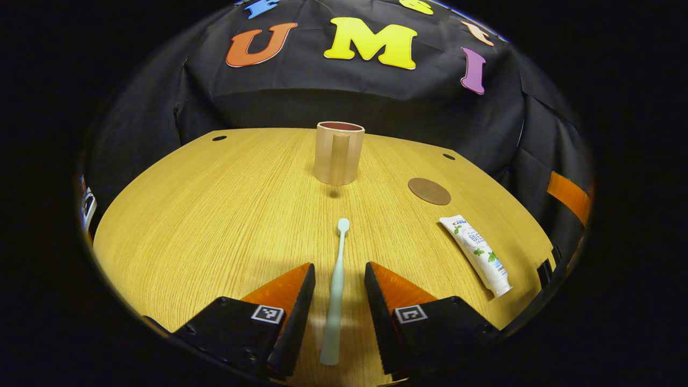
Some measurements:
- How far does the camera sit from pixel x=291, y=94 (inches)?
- About 19.5 inches from the camera.
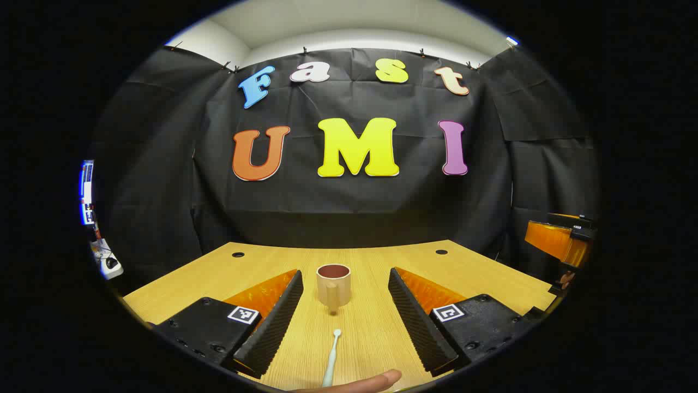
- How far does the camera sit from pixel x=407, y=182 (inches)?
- About 27.7 inches from the camera.
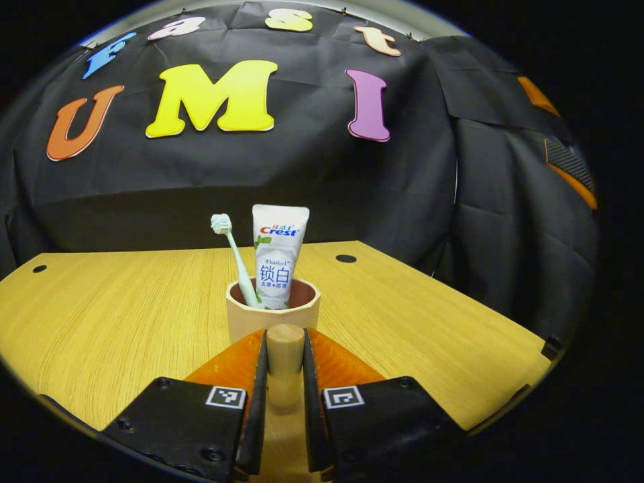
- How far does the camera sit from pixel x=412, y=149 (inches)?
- About 26.6 inches from the camera.
